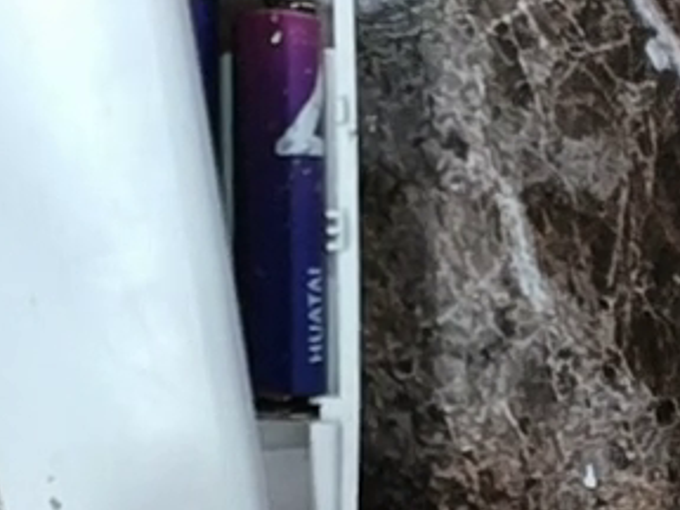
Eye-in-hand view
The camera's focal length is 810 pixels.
The cover near (100,317) has a depth from the camera of 7.1 cm.
The remote control near (334,435) has a depth from the camera of 8.6 cm.
Pixel (466,138) has a depth from the camera of 10.8 cm.
Pixel (67,419) has a depth from the camera of 7.3 cm.
Pixel (303,43) has a depth from the camera of 8.4 cm.
